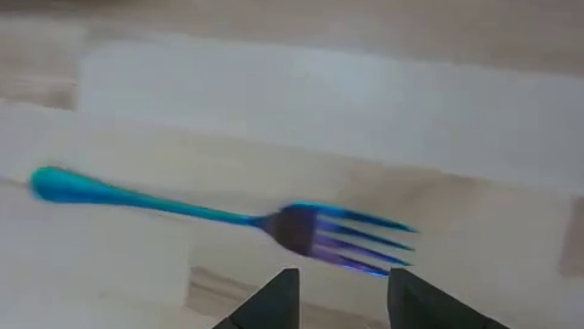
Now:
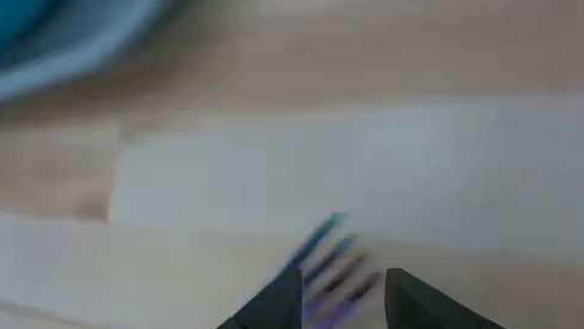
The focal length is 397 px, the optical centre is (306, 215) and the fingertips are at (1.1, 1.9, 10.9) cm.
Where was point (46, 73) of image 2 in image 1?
out of view
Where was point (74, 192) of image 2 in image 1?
[41, 82]
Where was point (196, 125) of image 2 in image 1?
[153, 39]
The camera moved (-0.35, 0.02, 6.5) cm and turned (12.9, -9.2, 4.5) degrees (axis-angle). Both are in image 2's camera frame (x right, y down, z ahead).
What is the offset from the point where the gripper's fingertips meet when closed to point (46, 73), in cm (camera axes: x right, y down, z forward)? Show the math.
In image 1: out of view, so can't triangulate
Depth by eye ≈ 17.6 cm
Right of the camera ≈ -11.7 cm
Down from the camera ≈ -6.4 cm
Offset = (right, down, depth) − fingertips = (-11.7, -6.4, 17.6) − (1.1, 1.9, 10.9) = (-12.8, -8.3, 6.7) cm
Would closing now pinch that exact spot? no
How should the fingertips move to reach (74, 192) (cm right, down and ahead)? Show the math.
In image 1: (41, 82)
Lens distortion: small
Corrected for the turn = (41, 82) rotated by (-12.9, 9.2, -4.5) degrees = (128, 199)
Parallax in x = 128 − 74 = 54 px
Pixels from centre = 128 − 306 = -178 px
Depth = (focal length × move right − pixels from centre × move ahead) ÷ parallax = (397 × (-0.35) − (-178) × 6.5) ÷ 54 = (-138.95 − (-1157)) ÷ 54 = 1018.05 ÷ 54 = 18.9 cm
Right of the camera = (x − centre x) × depth ÷ focal length = (74 − 306) × 18.9 ÷ 397 = -11.0 cm
Down from the camera = (y − centre y) × depth ÷ focal length = (192 − 215) × 18.9 ÷ 397 = -1.1 cm
Offset = (right, down, depth) − fingertips = (-11.0, -1.1, 18.9) − (1.1, 1.9, 10.9) = (-12.1, -3.0, 8.0) cm
Would closing now pinch that exact spot? no
